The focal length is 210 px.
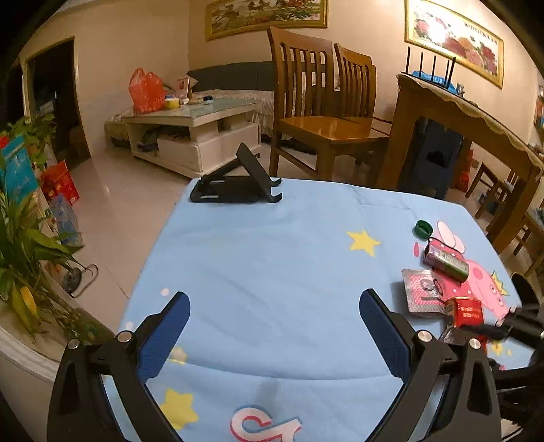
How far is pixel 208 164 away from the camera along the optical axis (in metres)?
1.179

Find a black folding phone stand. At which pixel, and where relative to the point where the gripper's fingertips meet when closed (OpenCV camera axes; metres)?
(238,184), offset (-0.057, -0.118, 0.203)

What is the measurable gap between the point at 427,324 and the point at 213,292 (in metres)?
0.247

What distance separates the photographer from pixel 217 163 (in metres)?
1.236

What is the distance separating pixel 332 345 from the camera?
6.67 inches

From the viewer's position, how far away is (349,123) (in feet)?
3.101

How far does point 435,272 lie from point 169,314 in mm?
310

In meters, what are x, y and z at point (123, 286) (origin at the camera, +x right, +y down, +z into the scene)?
(-0.632, 0.219, 0.696)

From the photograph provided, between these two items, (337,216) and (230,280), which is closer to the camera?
(230,280)

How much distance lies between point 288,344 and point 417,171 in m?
1.527

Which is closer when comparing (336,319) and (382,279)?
(336,319)

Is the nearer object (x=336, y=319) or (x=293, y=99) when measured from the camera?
(x=336, y=319)

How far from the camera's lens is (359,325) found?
18.3cm

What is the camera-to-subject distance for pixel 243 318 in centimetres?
18.9

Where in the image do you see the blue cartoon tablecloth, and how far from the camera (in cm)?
[272,272], 23.0 cm

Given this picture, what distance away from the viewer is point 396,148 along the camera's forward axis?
2.367ft

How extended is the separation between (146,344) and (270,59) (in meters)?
2.856

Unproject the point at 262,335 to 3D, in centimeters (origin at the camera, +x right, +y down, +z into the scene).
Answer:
(-1.0, 9.3, 17.7)

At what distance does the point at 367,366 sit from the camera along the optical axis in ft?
0.496
